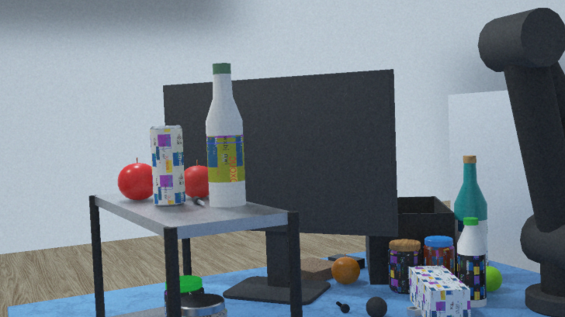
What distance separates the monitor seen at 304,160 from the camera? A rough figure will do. approximately 1.4 meters
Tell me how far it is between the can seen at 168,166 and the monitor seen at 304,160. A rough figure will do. approximately 0.4 meters
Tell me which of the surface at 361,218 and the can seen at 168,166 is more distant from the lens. the surface at 361,218
